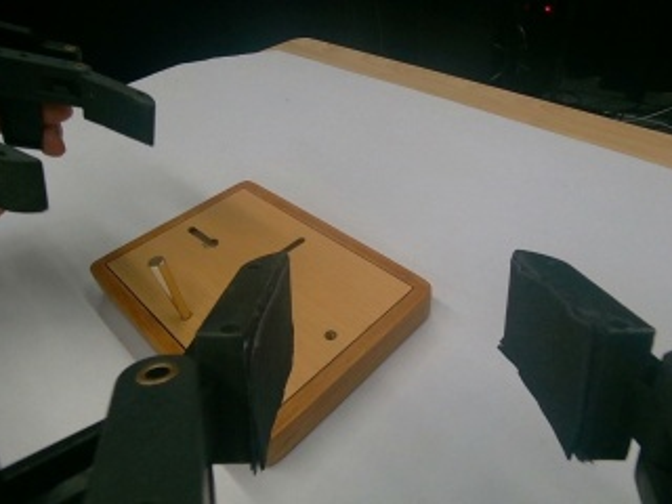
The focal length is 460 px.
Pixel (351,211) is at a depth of 32.9cm.
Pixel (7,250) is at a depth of 33.1cm.
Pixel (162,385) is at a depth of 6.2cm.
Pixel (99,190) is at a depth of 38.1cm.
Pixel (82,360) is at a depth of 25.4cm.
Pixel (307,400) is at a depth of 19.9cm.
